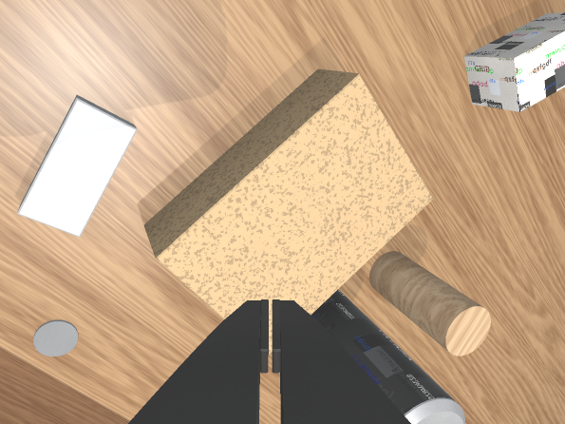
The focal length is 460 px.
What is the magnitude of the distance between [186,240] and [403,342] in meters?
0.244

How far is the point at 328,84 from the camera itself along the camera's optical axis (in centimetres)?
26.2

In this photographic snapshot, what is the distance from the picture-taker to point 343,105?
0.248 metres

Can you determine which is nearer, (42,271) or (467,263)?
(42,271)

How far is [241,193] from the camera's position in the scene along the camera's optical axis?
0.794 feet

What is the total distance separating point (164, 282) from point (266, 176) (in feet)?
0.350

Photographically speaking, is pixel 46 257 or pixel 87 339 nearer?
pixel 46 257

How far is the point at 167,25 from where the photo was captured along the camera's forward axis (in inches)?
9.79

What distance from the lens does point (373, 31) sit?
0.973 feet

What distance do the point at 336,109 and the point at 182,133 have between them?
91mm

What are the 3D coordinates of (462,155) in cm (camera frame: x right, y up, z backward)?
(13.9, 4.4, -35.9)

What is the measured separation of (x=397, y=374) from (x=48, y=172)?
20.9 cm

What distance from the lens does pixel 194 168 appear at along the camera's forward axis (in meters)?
0.280

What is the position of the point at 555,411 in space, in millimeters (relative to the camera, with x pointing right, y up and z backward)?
(313, -228, -537)

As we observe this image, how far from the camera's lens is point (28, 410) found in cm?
105.5

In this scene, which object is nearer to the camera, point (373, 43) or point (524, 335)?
point (373, 43)

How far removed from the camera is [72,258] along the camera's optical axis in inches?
10.60
